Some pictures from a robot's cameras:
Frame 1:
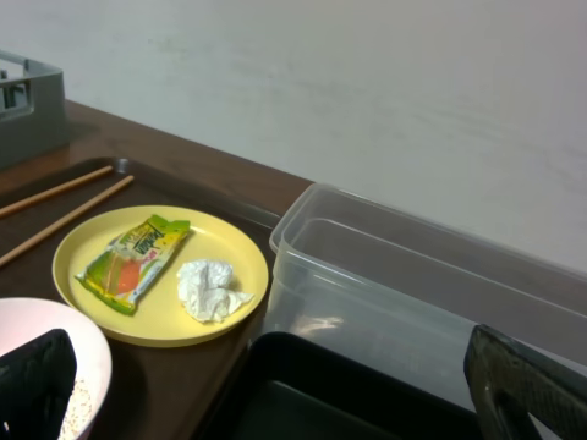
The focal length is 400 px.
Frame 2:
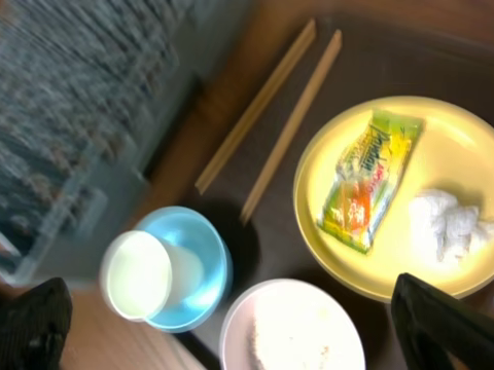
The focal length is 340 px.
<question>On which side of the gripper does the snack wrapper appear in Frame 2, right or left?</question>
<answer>Right</answer>
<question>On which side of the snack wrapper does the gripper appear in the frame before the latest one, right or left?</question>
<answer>Right</answer>
